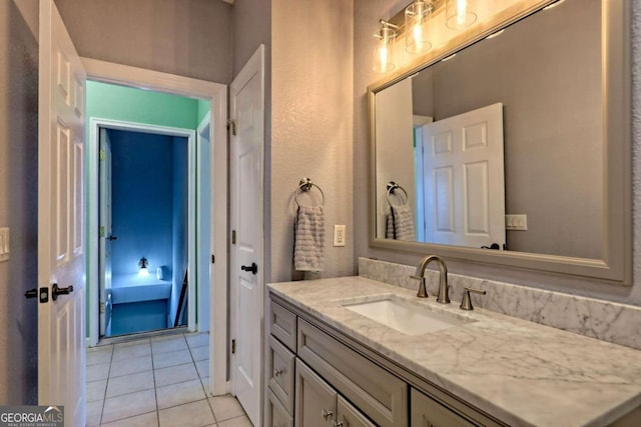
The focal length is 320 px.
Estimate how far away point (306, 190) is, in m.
1.773
